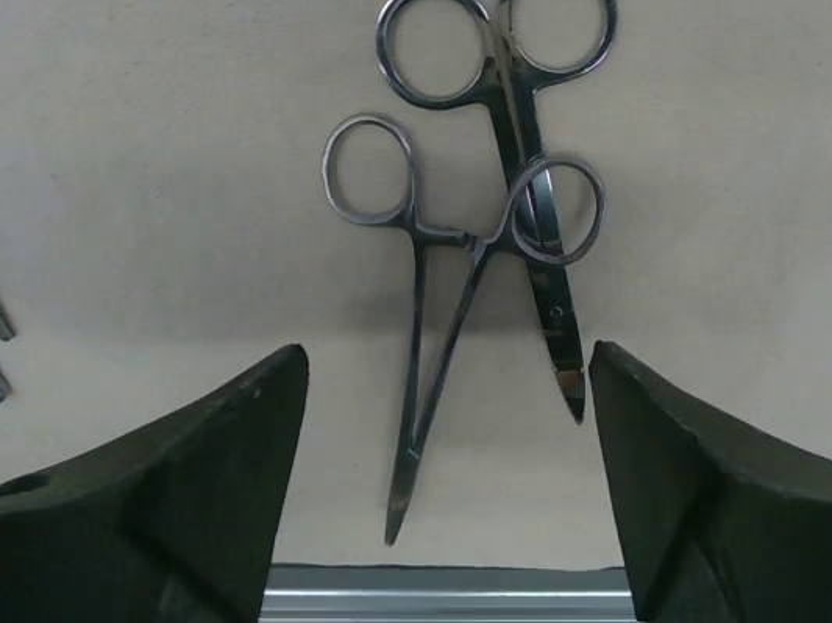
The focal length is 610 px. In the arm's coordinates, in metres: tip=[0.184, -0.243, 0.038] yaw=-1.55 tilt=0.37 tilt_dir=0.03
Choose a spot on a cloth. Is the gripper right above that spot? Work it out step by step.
Cloth: at (174, 25)
Spot straight below the gripper: (454, 302)
Error right in the image ≈ -0.062 m
Error up in the image ≈ 0.073 m
Image right, in the arm's axes = (cos(yaw), sin(yaw)) = (cos(-1.55), sin(-1.55)) = (0.021, -1.000)
Image up, in the arm's axes = (-sin(yaw), cos(yaw)) = (1.000, 0.021)
Move = error right · image right + error up · image up = -0.062 · (0.021, -1.000) + 0.073 · (1.000, 0.021) = (0.072, 0.064) m
Goal = tip + move = (0.184, -0.243) + (0.072, 0.064) = (0.256, -0.179) m
Distance to move = √(0.072² + 0.064²) = 0.096 m
Lined up (within 0.02 m)? 0.096 ≥ 0.02, so no
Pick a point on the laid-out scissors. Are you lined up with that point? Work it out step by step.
Laid-out scissors: at (508, 83)
Spot straight below the gripper: (454, 302)
Error right in the image ≈ 0.013 m
Error up in the image ≈ 0.061 m
Image right, in the arm's axes = (cos(yaw), sin(yaw)) = (cos(-1.55), sin(-1.55)) = (0.021, -1.000)
Image up, in the arm's axes = (-sin(yaw), cos(yaw)) = (1.000, 0.021)
Move = error right · image right + error up · image up = 0.013 · (0.021, -1.000) + 0.061 · (1.000, 0.021) = (0.061, -0.012) m
Goal = tip + move = (0.184, -0.243) + (0.061, -0.012) = (0.245, -0.255) m
Distance to move = √(0.061² + (-0.012)²) = 0.062 m
Lined up (within 0.02 m)? 0.062 ≥ 0.02, so no
